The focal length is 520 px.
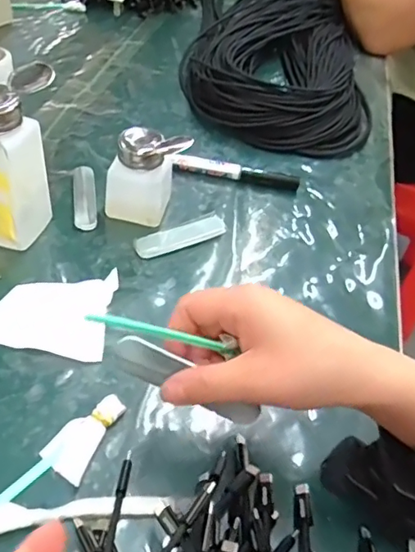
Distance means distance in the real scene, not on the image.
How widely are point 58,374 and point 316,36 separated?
0.644m

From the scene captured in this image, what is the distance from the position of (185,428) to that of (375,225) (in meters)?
0.283

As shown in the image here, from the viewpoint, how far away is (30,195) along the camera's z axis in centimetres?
41.7

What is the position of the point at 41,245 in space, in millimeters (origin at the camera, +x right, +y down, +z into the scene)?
(-144, -26, 443)

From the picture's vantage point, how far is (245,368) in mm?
261

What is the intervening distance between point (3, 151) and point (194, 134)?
0.282m

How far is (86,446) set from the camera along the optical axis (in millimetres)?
324

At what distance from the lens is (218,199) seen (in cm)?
52.9

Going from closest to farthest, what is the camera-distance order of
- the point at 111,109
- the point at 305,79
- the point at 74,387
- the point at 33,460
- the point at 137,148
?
the point at 33,460, the point at 74,387, the point at 137,148, the point at 111,109, the point at 305,79

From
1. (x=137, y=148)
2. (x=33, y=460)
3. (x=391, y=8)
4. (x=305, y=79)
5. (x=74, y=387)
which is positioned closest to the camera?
(x=33, y=460)

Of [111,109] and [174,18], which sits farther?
[174,18]

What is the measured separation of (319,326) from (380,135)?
0.452 metres

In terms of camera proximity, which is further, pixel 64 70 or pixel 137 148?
pixel 64 70

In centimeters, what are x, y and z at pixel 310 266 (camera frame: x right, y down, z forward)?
(9.5, -0.9, 47.6)

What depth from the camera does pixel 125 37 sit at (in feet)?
2.454

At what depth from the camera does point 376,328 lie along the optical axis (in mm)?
430

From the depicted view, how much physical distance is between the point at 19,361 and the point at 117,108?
1.168ft

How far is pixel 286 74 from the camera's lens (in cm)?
72.3

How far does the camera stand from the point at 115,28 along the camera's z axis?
772 mm

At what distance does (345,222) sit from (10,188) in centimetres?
31.6

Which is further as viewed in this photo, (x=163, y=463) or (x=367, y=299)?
(x=367, y=299)

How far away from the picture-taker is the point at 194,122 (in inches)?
24.17

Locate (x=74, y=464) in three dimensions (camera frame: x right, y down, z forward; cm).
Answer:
(-8.2, 11.6, 31.7)
